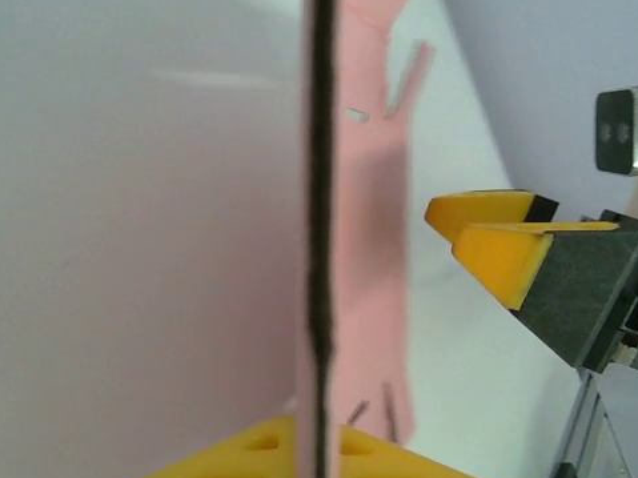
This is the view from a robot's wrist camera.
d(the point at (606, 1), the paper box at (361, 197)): 51.1 cm
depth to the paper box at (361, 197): 27.3 cm
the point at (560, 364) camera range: 62.7 cm
